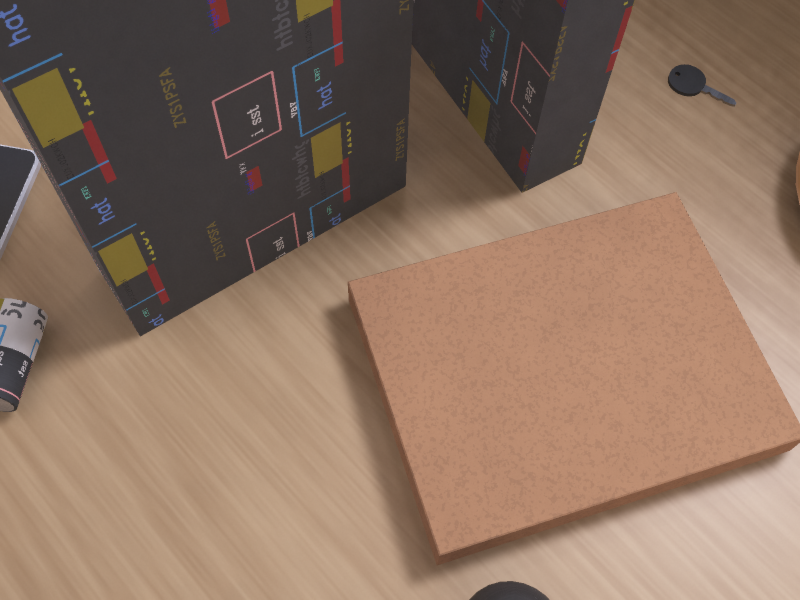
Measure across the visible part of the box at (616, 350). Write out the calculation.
Physical span ≈ 22.6 cm
Edges: (390, 424), (739, 310)
Span in the image = √((739 − 390)² + (424 − 310)²) = 367 px
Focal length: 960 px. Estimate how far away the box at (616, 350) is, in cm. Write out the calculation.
Distance from the camera = focal length × physical span ÷ span in the image = 960 × 22.6 ÷ 367 = 59.1 cm
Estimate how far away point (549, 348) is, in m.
0.574
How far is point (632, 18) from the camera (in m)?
0.730
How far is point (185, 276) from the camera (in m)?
0.578
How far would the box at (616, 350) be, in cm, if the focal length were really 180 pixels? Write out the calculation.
Distance from the camera = focal length × physical span ÷ span in the image = 180 × 22.6 ÷ 367 = 11.1 cm
